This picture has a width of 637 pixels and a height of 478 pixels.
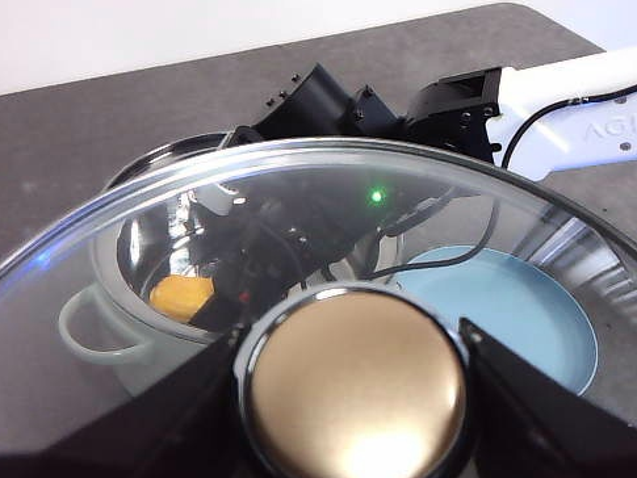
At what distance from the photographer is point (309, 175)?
214mm

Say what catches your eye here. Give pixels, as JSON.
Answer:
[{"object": "glass lid", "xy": [122, 244]}]

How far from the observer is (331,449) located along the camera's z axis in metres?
0.10

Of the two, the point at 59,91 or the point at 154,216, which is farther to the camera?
the point at 59,91

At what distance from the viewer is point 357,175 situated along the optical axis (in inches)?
8.51

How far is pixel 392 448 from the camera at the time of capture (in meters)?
0.10

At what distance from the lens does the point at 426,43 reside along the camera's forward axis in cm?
100.3

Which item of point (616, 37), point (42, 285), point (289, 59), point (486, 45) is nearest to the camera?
point (42, 285)

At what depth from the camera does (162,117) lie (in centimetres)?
79.5

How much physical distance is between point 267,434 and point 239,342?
0.03 meters

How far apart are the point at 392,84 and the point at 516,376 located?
83.9 centimetres

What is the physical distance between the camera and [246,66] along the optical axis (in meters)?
0.91

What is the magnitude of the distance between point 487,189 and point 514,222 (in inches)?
0.60

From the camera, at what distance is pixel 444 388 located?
0.10 meters

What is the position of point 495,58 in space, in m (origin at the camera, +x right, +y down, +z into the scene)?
(0.298, -0.304, 0.980)

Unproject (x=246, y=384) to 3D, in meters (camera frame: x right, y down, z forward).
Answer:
(-0.012, 0.025, 0.105)

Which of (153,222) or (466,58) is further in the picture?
(466,58)

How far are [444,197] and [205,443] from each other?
0.471 ft
